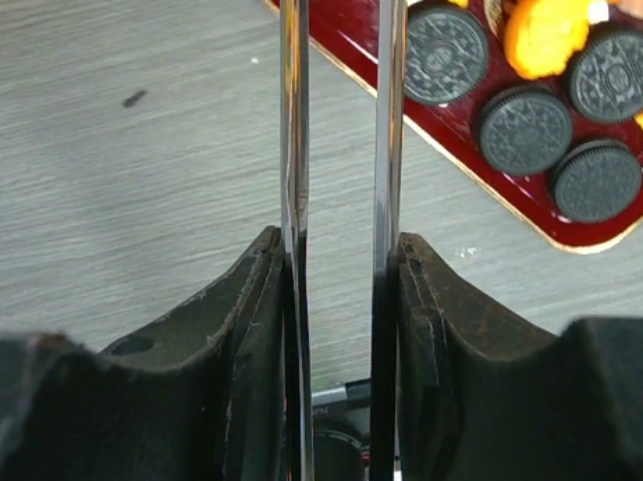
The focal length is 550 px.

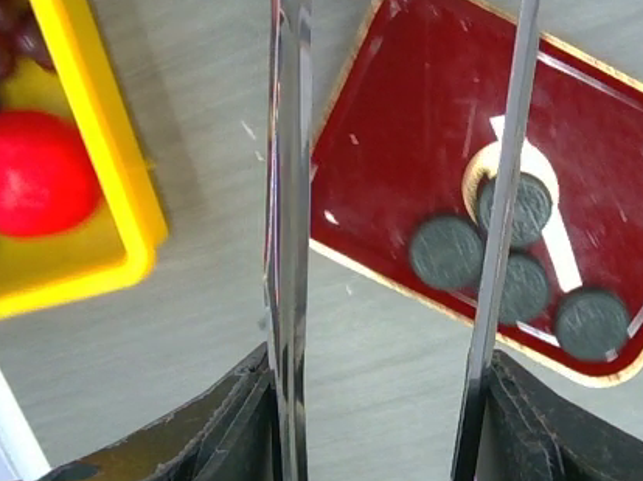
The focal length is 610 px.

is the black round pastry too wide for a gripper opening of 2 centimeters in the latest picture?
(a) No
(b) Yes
b

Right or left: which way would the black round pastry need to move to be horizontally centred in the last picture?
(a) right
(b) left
b

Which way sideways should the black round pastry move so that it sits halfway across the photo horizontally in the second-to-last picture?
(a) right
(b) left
b

